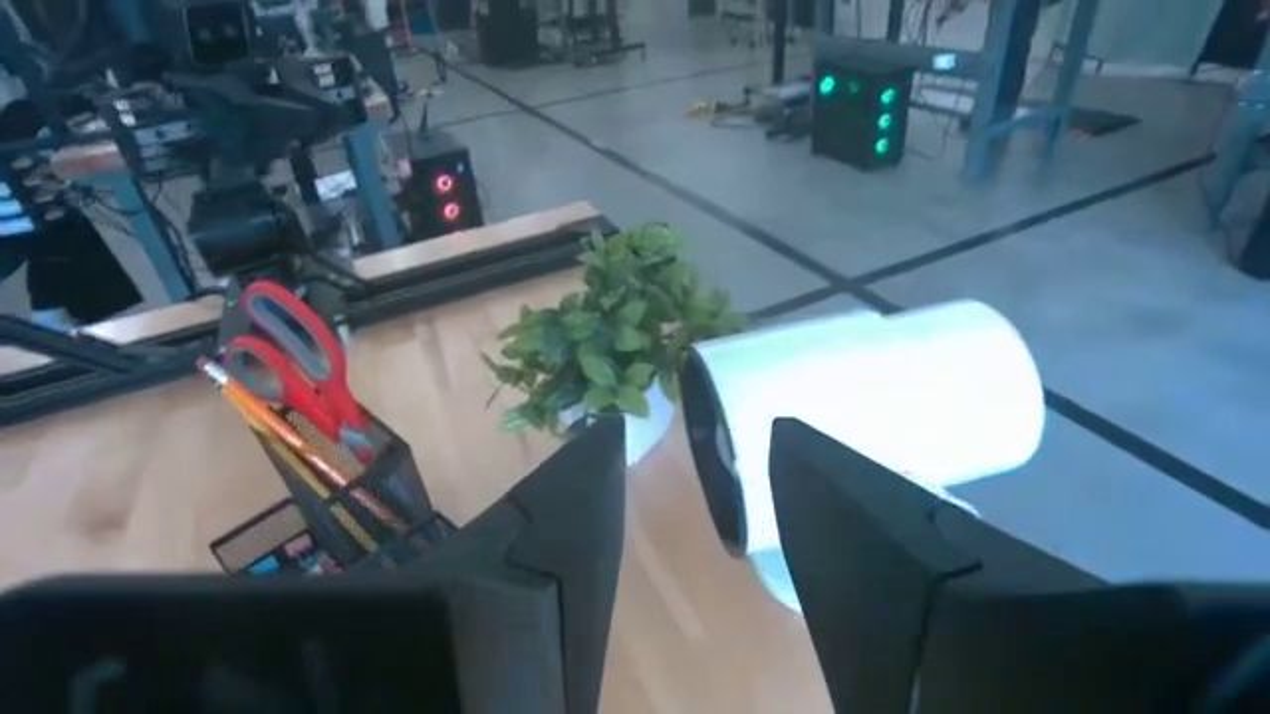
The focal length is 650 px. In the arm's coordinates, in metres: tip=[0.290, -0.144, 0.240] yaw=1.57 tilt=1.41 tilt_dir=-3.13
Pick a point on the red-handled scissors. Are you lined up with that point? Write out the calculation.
Red-handled scissors: pixel (288, 365)
Where the gripper would land, going straight down: below the image
Offset right in the image ≈ -0.228 m
Offset up in the image ≈ 0.245 m
Image right, in the arm's axes = (cos(yaw), sin(yaw)) = (cos(1.57), sin(1.57)) = (0.001, 1.000)
Image up, in the arm's axes = (-sin(yaw), cos(yaw)) = (-1.000, 0.001)
Move = offset right · image right + offset up · image up = -0.228 · (0.001, 1.000) + 0.245 · (-1.000, 0.001) = (-0.245, -0.228) m
New position = tip + move = (0.290, -0.144) + (-0.245, -0.228) = (0.045, -0.372) m
Distance to move = √((-0.245)² + (-0.228)²) = 0.335 m
Lined up (within 0.02 m)? 0.335 ≥ 0.02, so no
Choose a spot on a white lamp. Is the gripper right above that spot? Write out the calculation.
White lamp: pixel (915, 383)
Where the gripper would land, going straight down: below the image
Offset right in the image ≈ 0.108 m
Offset up in the image ≈ 0.159 m
Image right, in the arm's axes = (cos(yaw), sin(yaw)) = (cos(1.57), sin(1.57)) = (0.001, 1.000)
Image up, in the arm's axes = (-sin(yaw), cos(yaw)) = (-1.000, 0.001)
Move = offset right · image right + offset up · image up = 0.108 · (0.001, 1.000) + 0.159 · (-1.000, 0.001) = (-0.159, 0.108) m
New position = tip + move = (0.290, -0.144) + (-0.159, 0.108) = (0.131, -0.036) m
Distance to move = √((-0.159)² + 0.108²) = 0.192 m
Lined up (within 0.02 m)? 0.192 ≥ 0.02, so no
